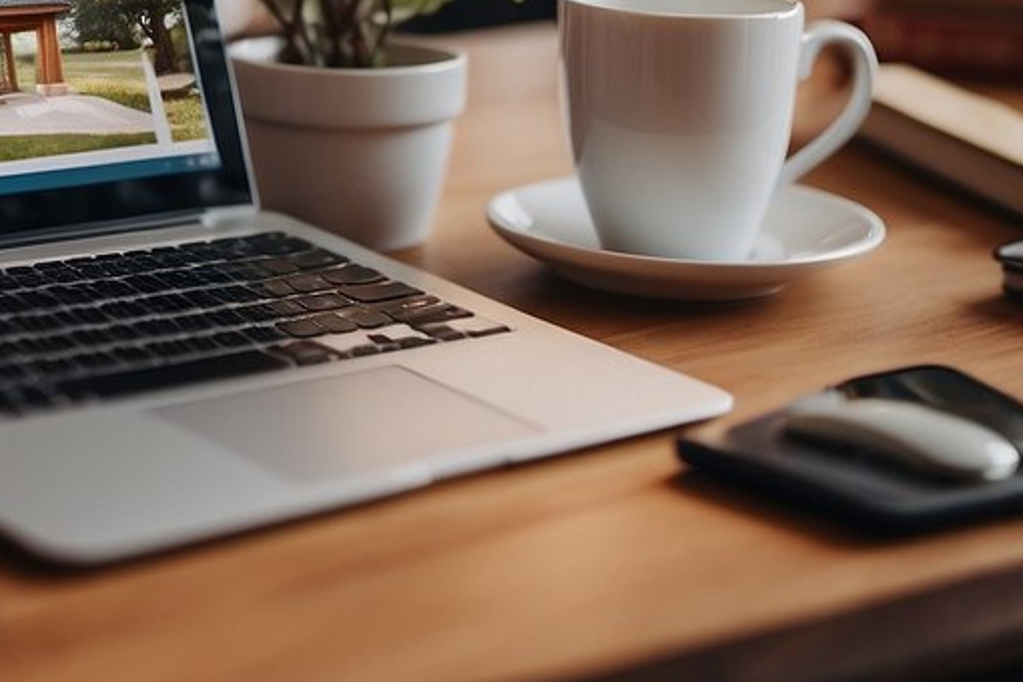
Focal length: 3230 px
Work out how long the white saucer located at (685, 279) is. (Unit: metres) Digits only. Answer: 0.13
